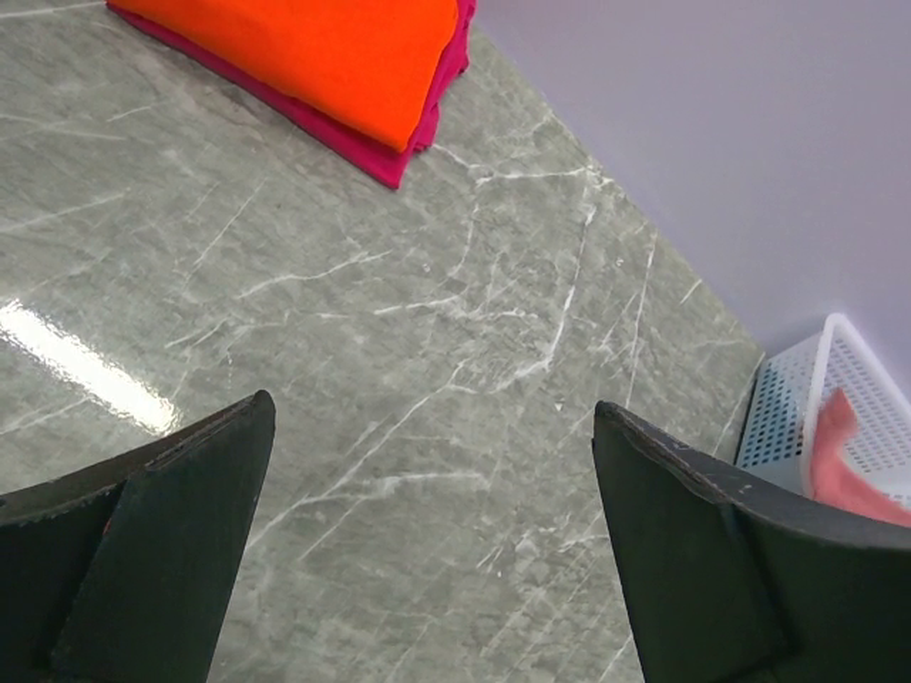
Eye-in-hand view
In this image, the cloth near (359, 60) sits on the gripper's left.
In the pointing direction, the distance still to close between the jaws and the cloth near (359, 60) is 0.34 m.
